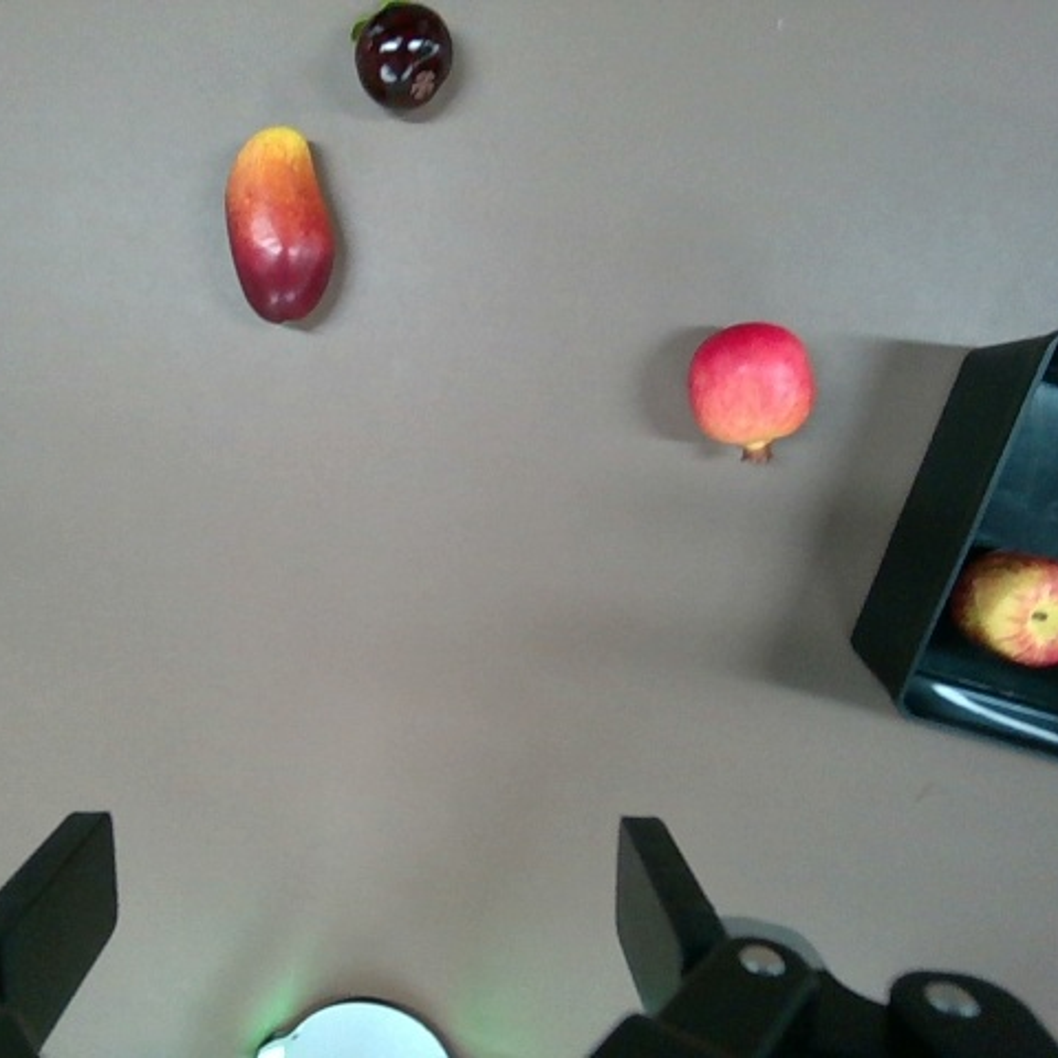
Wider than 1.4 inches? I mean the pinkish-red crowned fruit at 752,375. Yes.
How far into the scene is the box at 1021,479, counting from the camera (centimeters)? ~57.2 centimeters.
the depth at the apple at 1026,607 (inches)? ~20.8 inches.
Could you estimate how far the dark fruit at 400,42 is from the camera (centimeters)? ~51.0 centimeters.
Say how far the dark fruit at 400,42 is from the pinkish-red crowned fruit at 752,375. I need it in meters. ~0.291 meters.
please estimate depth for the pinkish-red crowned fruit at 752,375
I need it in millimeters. ~511 millimeters.
